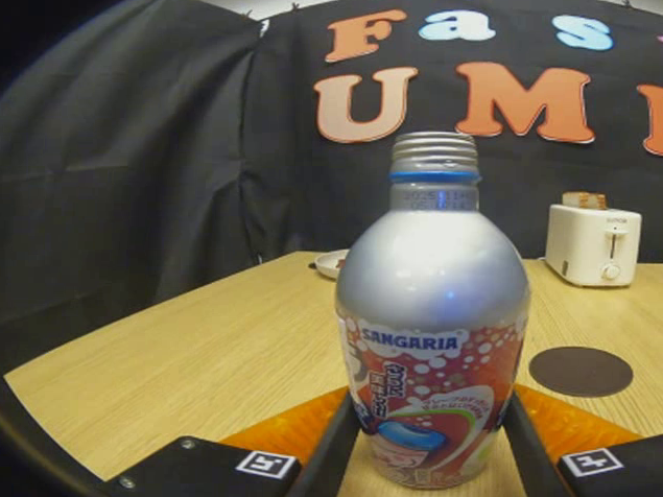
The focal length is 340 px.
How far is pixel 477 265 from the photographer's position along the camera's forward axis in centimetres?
9.4

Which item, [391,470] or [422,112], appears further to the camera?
[422,112]

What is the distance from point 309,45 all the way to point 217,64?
28.4 centimetres

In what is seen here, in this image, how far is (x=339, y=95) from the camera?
828mm

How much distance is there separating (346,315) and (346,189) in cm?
80.3

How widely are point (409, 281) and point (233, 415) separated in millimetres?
203

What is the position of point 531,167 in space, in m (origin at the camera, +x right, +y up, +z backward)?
(0.431, 0.219, -0.647)

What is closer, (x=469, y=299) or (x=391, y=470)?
(x=469, y=299)

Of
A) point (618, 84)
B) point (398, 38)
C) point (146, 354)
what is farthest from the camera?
point (398, 38)

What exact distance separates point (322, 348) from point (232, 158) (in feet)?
2.662

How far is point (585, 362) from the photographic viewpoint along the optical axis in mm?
221

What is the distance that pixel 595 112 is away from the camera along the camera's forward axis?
0.537 meters

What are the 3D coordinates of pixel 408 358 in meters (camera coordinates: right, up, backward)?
(0.022, -0.039, -0.097)

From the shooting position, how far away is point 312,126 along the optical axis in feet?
2.927

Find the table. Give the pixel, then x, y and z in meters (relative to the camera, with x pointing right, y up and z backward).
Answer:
(205, 352), at (-0.136, -0.117, -0.324)

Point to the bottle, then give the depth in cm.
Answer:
(431, 320), 9.2 cm

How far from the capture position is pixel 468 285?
92 mm

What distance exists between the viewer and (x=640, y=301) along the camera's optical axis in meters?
0.324

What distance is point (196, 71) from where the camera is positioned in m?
0.824

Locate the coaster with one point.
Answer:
(581, 372)
